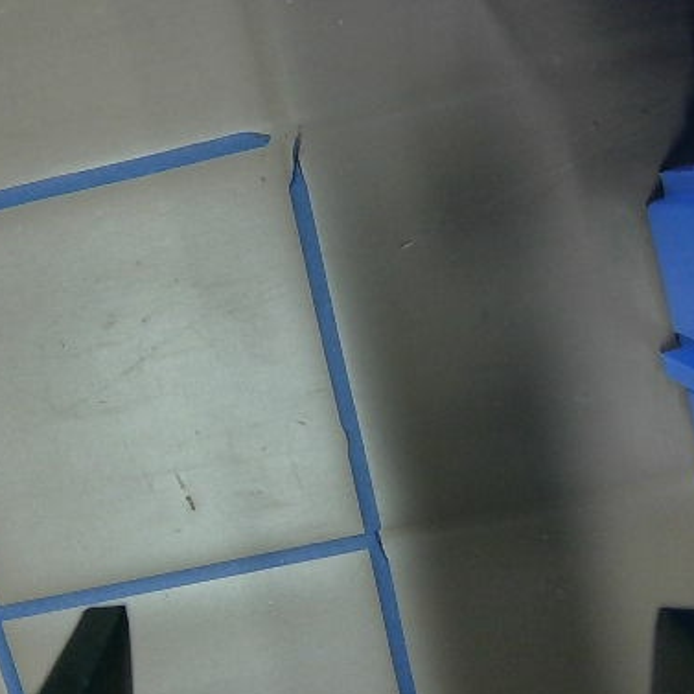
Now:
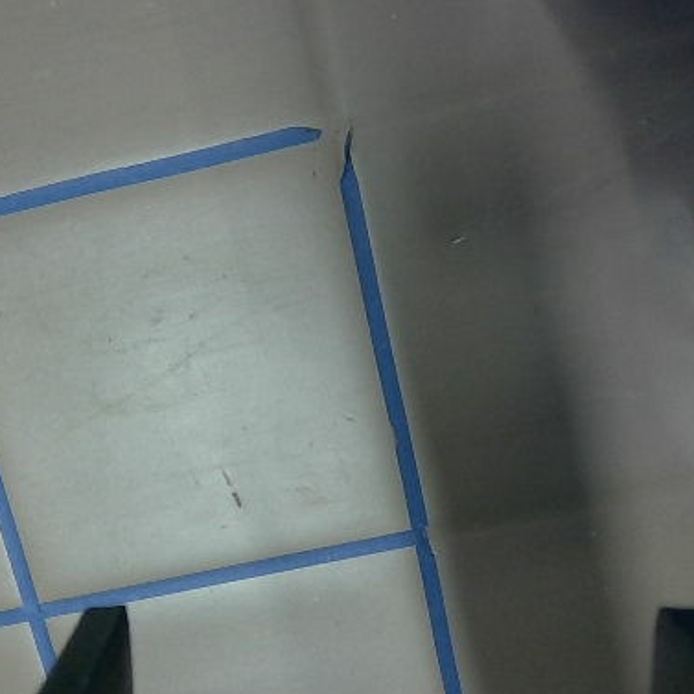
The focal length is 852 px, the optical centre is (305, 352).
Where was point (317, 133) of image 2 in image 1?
[266, 138]
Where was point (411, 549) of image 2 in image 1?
[364, 553]
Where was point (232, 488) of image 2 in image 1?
[186, 492]
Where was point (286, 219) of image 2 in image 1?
[236, 224]
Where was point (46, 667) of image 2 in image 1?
[4, 670]
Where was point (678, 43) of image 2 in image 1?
[623, 48]
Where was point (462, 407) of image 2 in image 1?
[414, 411]
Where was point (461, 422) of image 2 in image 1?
[412, 426]
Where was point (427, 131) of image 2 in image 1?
[376, 136]
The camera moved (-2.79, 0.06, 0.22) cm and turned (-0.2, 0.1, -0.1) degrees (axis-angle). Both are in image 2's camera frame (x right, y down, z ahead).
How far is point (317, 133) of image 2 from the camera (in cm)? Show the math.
Match in image 1: (266, 138)
Lens distortion: small
With the camera's turn undone = (266, 138) rotated by (0.2, -0.1, 0.1) degrees = (265, 135)
Disparity in x = 265 - 317 = -52 px
Pixels from centre = 265 - 305 = -40 px
Depth = (focal length * move right - pixels from centre * move ahead) / disparity = (852 * (-2.79) - (-40) * 0.22) / (-52) = (-2377.08 - (-8.8)) / (-52) = -2368.28 / (-52) = 45.5 cm
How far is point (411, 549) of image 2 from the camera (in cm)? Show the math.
Match in image 1: (364, 553)
Lens distortion: small
With the camera's turn undone = (364, 553) rotated by (0.2, -0.1, 0.1) degrees = (362, 550)
Disparity in x = 362 - 411 = -49 px
Pixels from centre = 362 - 305 = 57 px
Depth = (focal length * move right - pixels from centre * move ahead) / disparity = (852 * (-2.79) - 57 * 0.22) / (-49) = (-2377.08 - 12.54) / (-49) = -2389.62 / (-49) = 48.8 cm
